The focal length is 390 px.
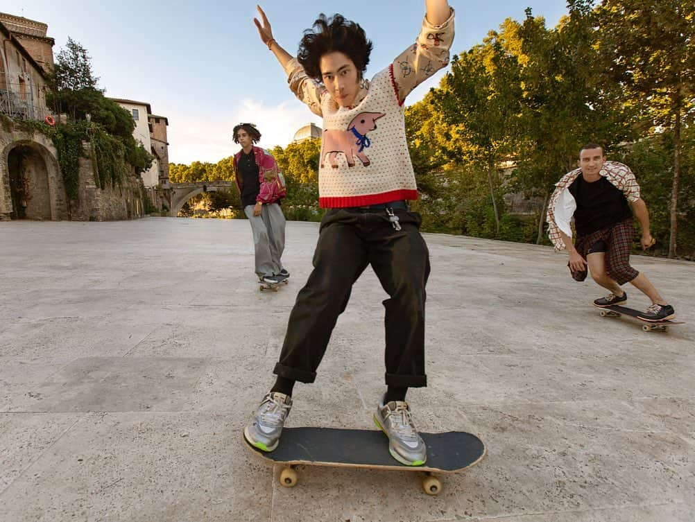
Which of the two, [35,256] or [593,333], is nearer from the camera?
[593,333]

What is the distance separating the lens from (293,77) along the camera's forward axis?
7.14 ft

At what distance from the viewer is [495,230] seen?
19266 millimetres

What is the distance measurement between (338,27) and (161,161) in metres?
81.0

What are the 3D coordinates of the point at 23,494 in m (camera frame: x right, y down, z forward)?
(-1.14, 0.82, 1.37)

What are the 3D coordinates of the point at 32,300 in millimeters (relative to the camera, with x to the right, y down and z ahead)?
(-3364, 423, 4176)

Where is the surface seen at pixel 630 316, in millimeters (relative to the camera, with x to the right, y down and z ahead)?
(2674, 524, 3686)

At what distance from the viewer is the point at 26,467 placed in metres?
1.51

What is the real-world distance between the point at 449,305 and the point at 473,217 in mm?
17706

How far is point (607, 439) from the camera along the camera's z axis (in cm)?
179

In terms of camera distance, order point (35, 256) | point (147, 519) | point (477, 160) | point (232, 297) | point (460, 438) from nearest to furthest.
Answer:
point (147, 519), point (460, 438), point (232, 297), point (35, 256), point (477, 160)

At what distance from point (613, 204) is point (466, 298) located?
179 cm

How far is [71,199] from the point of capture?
2805cm

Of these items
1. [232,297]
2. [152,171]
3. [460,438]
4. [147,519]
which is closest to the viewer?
[147,519]

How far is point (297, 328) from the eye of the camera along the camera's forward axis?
1.60 meters

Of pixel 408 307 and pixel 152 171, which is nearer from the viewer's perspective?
pixel 408 307

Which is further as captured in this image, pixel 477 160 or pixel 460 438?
pixel 477 160

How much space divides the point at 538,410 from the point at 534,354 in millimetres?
929

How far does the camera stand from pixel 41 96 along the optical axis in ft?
116

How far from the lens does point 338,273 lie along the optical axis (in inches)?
64.8

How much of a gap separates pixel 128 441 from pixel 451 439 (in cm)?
139

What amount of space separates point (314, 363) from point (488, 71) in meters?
25.3

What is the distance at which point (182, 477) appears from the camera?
1474 mm
